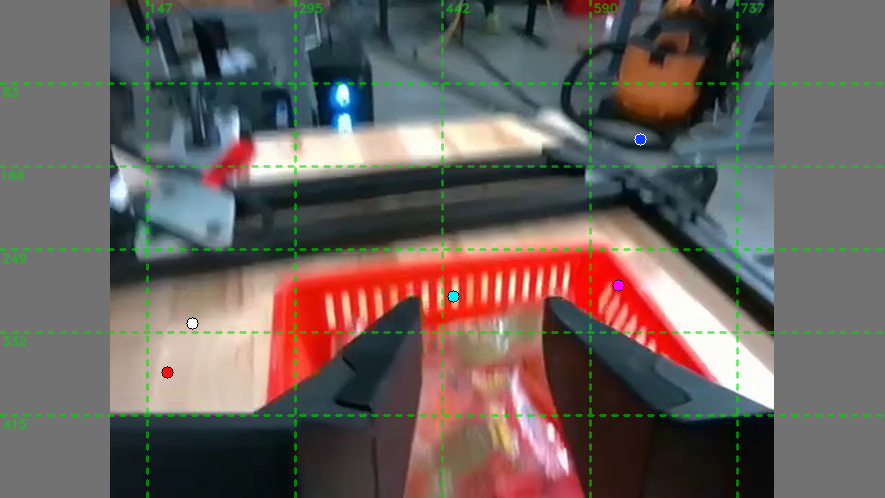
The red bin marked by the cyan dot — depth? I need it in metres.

0.212

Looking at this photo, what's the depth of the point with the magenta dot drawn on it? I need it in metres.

0.203

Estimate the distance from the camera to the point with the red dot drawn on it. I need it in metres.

0.215

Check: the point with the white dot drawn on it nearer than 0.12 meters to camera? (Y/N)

N

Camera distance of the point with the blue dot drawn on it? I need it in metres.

2.401

